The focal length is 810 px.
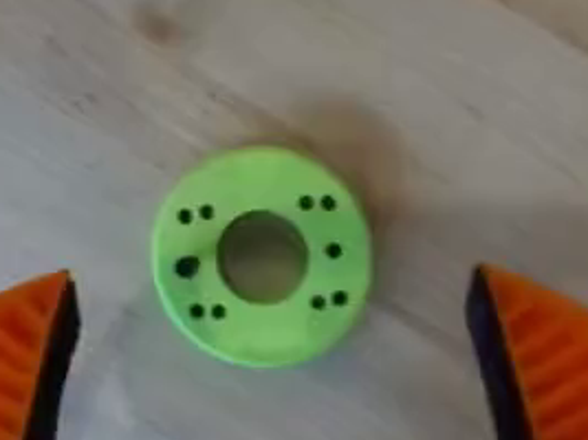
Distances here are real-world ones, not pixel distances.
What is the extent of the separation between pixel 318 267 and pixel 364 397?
6.2 centimetres

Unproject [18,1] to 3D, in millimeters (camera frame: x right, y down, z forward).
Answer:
(-115, -92, 337)

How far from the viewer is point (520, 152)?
1.114ft

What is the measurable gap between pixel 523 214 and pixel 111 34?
0.187m

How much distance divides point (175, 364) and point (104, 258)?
0.176 feet

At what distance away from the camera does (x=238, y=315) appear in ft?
1.049

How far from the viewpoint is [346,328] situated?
1.049 ft

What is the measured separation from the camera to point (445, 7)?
0.340 meters

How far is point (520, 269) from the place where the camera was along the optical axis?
339mm

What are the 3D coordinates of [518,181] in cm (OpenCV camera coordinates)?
(9.3, -1.6, 33.9)

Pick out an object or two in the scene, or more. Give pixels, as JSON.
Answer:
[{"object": "green ring", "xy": [260, 282]}]

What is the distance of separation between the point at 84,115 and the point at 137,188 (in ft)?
0.124

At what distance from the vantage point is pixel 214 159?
1.051 ft

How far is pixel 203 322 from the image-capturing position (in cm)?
31.9

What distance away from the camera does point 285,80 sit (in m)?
0.338

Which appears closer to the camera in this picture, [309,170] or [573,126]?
[309,170]
